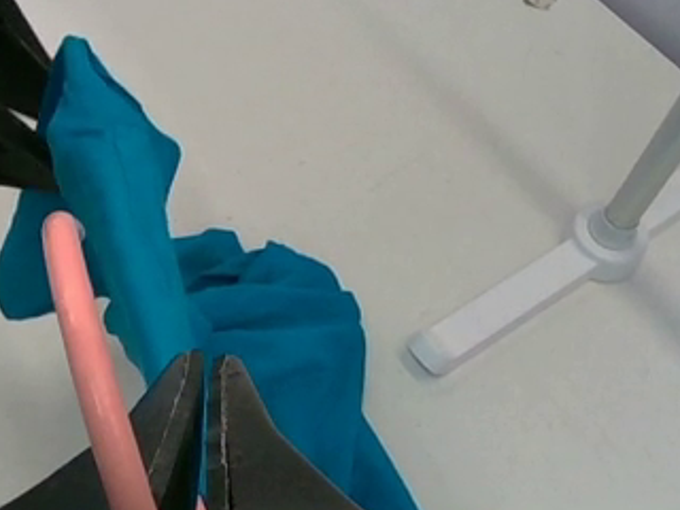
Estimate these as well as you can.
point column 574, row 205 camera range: 70.0 centimetres
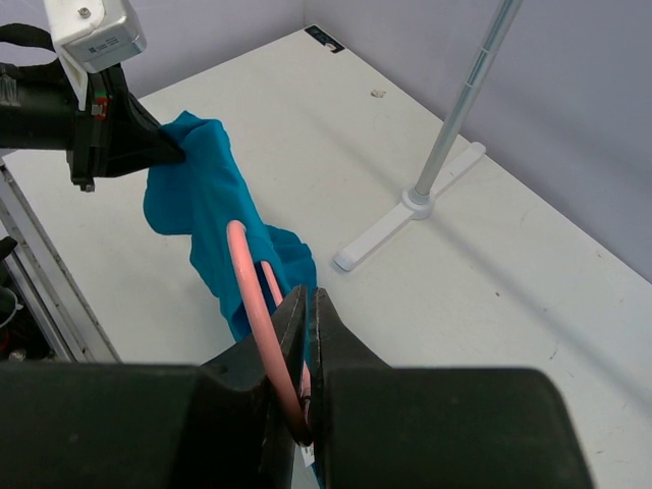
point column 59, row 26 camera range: 22.7 centimetres
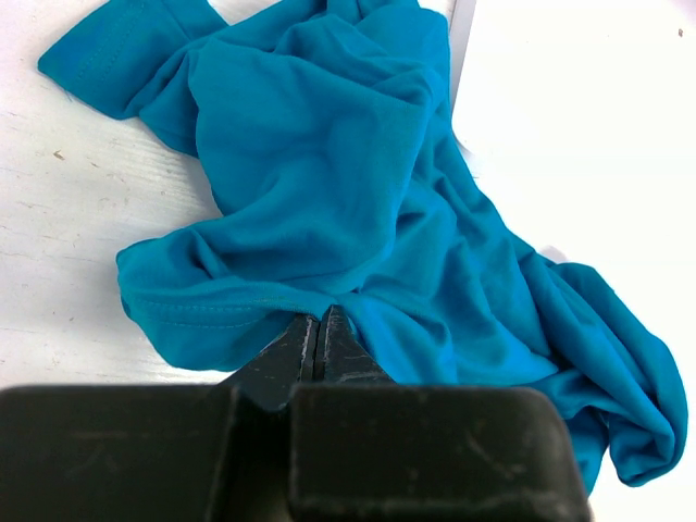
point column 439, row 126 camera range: 19.9 centimetres
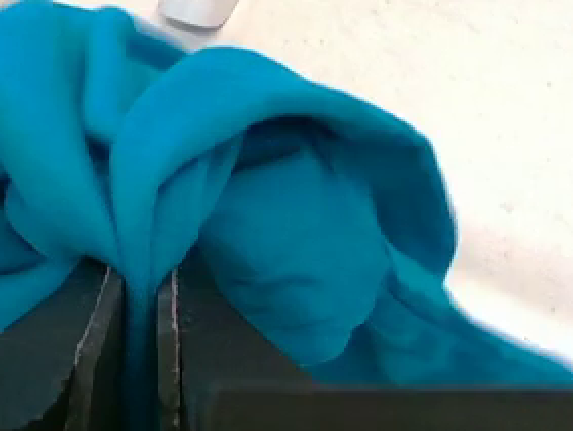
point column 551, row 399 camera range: 3.9 centimetres
